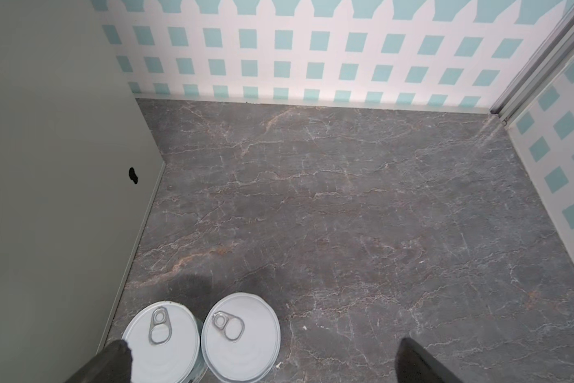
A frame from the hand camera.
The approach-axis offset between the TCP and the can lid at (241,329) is 12.3 centimeters.
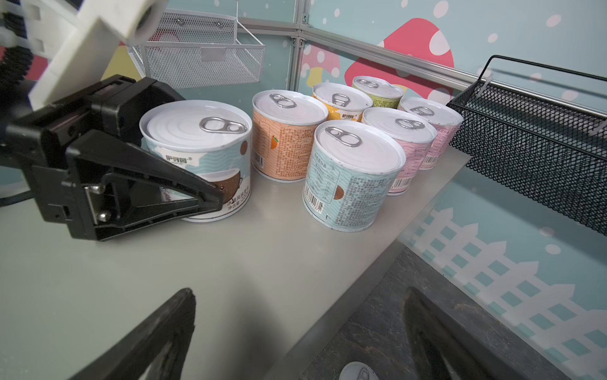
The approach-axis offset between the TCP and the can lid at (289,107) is 15.7 centimeters.
